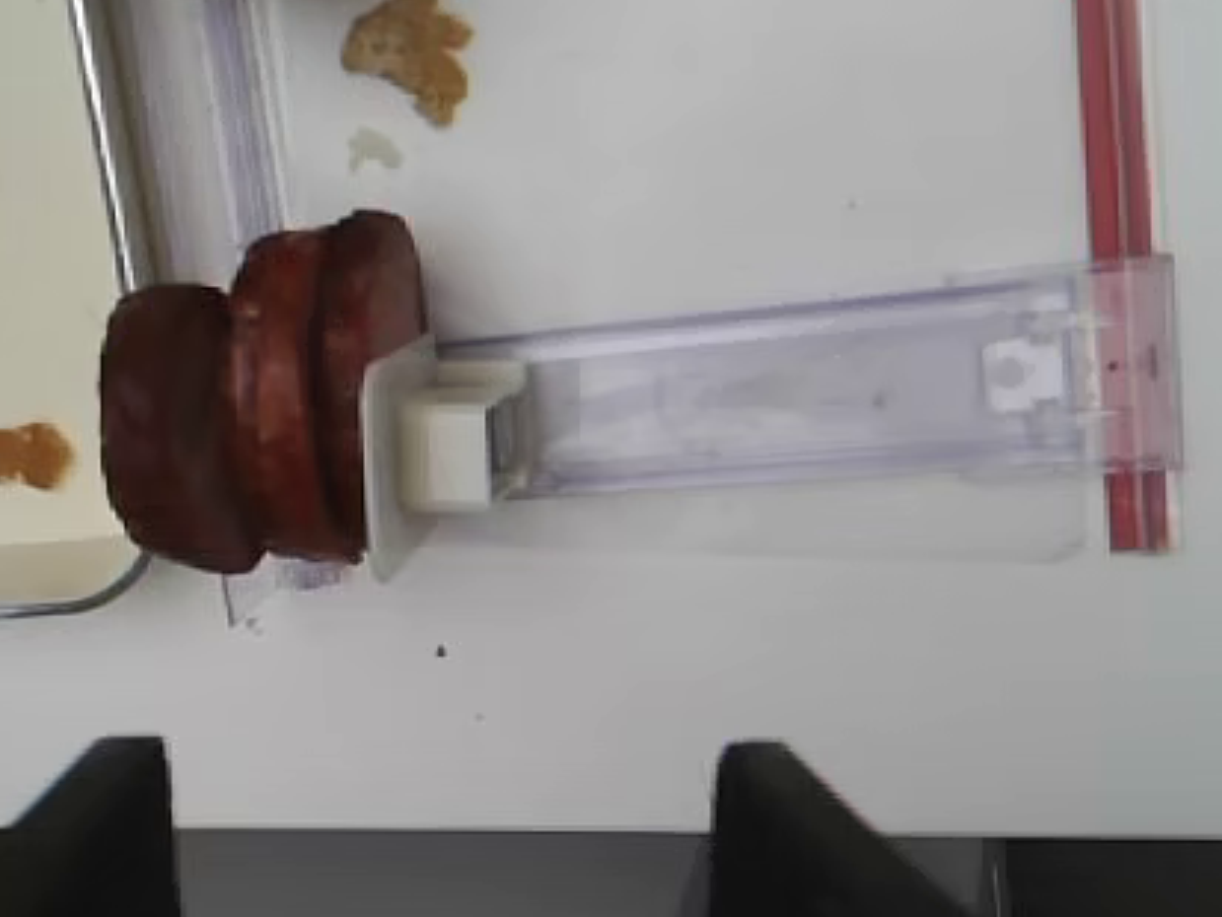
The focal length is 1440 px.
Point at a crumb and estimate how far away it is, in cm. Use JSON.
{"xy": [400, 42], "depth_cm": 28.5}
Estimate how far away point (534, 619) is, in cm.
30.3
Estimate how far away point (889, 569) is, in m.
0.28
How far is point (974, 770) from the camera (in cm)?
28.4
